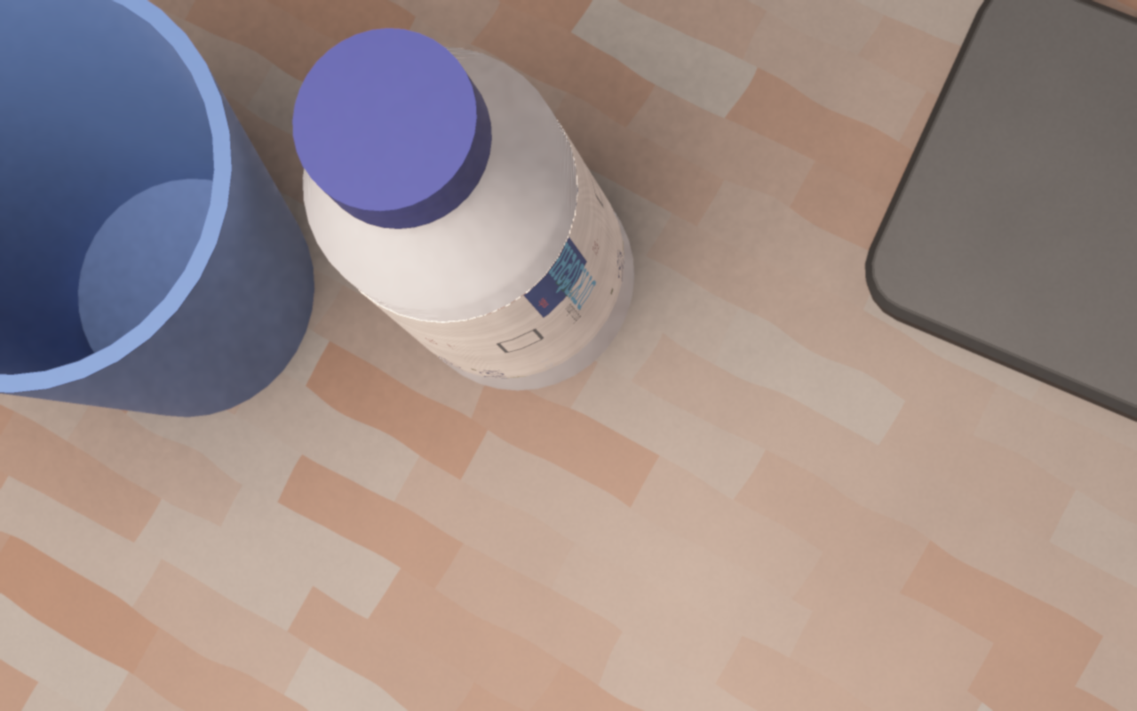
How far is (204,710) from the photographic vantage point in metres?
0.533

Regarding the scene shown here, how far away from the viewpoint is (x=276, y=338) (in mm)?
520

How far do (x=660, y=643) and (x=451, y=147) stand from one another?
14.2 centimetres

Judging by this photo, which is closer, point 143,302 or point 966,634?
point 966,634

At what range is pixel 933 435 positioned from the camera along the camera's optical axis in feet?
1.702

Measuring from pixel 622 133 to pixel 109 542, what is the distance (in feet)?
0.442

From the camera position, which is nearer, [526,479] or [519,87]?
[519,87]

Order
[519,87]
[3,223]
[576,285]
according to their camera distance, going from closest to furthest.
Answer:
[519,87] → [576,285] → [3,223]

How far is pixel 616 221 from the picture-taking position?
0.518 metres

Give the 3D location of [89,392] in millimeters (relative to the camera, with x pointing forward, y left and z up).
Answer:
(464, 84, -6)

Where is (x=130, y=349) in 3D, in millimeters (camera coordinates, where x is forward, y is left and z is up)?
(445, 74, 1)

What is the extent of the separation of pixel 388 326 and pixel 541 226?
9.9 centimetres

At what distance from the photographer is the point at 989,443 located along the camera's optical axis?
51.7 centimetres

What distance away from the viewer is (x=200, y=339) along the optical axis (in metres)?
0.472

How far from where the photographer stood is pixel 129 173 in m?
0.541

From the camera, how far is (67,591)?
542 millimetres

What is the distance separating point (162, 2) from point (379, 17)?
0.157ft

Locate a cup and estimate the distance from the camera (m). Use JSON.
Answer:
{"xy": [135, 220], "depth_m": 0.550}
